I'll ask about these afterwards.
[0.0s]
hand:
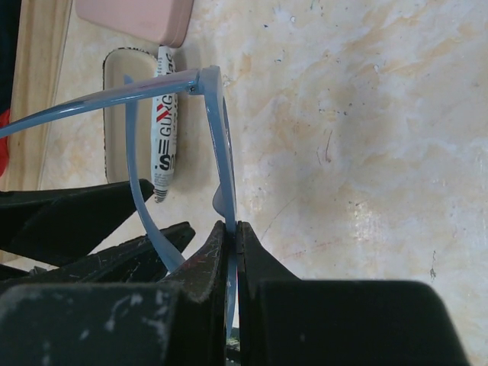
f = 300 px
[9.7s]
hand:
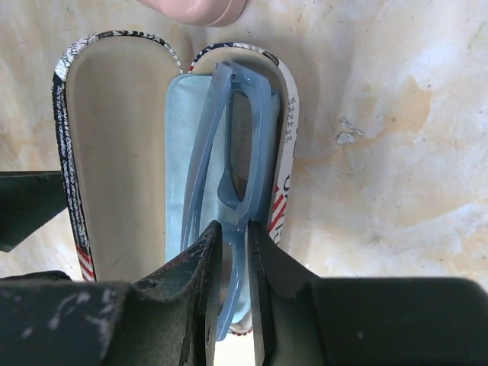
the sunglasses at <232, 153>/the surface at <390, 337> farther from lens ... the sunglasses at <232, 153>
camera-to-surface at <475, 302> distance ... 33 millimetres
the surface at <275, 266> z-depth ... 88 millimetres
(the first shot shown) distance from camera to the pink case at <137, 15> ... 308 millimetres
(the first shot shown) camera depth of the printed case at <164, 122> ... 286 millimetres
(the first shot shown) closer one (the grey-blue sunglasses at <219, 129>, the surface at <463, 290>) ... the grey-blue sunglasses at <219, 129>
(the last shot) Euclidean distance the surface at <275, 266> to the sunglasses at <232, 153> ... 79 millimetres
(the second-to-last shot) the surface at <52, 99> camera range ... 460 millimetres
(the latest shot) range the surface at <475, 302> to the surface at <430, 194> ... 102 millimetres
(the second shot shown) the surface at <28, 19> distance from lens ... 214 millimetres
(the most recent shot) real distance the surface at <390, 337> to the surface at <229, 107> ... 122 millimetres
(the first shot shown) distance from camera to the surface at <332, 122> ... 250 millimetres
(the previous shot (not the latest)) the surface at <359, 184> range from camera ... 245 millimetres
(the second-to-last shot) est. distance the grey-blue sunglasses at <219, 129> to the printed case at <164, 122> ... 204 millimetres
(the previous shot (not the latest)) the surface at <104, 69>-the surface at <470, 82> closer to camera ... the surface at <470, 82>
